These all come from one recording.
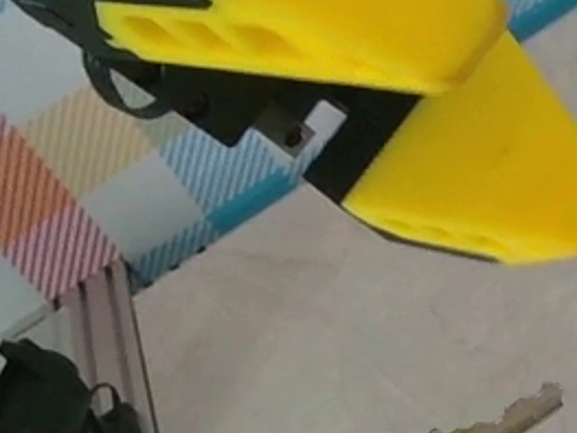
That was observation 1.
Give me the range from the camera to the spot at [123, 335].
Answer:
743 millimetres
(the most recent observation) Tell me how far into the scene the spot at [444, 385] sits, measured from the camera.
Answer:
523 millimetres
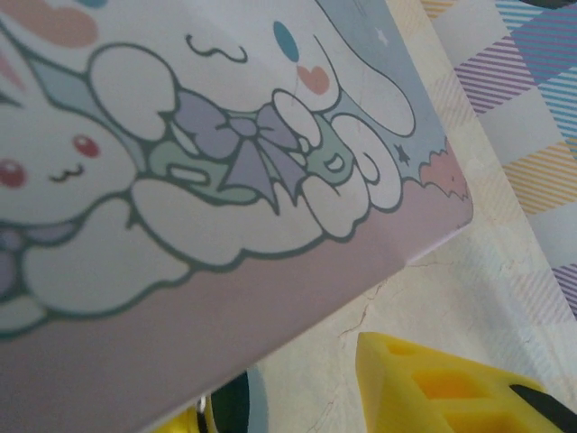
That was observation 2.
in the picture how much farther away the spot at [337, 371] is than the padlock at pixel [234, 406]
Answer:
49 millimetres
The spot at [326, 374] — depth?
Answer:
143 millimetres
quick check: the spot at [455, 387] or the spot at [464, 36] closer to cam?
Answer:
the spot at [455, 387]
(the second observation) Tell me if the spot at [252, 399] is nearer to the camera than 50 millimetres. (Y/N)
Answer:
N
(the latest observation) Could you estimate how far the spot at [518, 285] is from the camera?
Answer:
358 millimetres
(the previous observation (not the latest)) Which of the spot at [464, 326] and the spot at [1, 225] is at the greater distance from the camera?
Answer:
the spot at [1, 225]
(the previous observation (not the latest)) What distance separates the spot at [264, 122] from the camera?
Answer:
212 millimetres
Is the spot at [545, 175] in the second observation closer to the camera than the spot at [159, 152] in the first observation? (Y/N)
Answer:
Y
